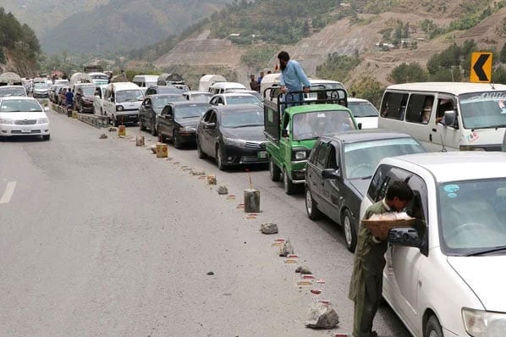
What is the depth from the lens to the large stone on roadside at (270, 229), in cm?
1138.3
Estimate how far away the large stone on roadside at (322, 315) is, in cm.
692.2
